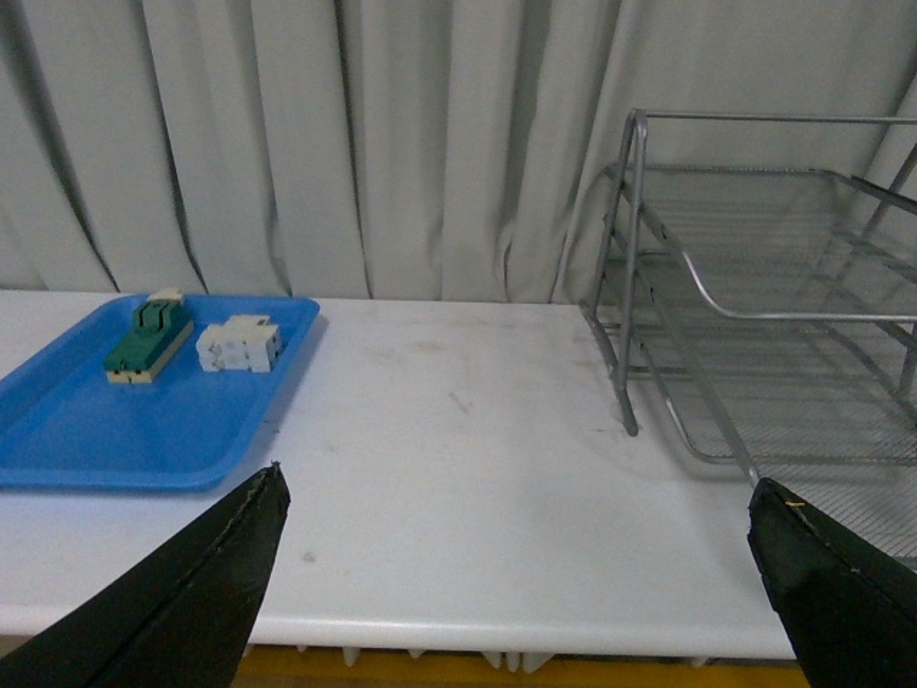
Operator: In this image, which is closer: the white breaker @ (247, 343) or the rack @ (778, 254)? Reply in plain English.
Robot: Between the white breaker @ (247, 343) and the rack @ (778, 254), the one closer to the camera is the white breaker.
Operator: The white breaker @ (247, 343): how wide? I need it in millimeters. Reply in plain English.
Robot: To fit around the white breaker @ (247, 343), the fingers should spread 87 mm.
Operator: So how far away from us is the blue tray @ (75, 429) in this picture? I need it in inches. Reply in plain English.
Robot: From where the picture was taken, the blue tray @ (75, 429) is about 21.2 in away.
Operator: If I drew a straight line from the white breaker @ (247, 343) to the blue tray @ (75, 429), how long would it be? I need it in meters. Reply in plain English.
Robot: The real-world distance between the white breaker @ (247, 343) and the blue tray @ (75, 429) is approximately 0.176 m.
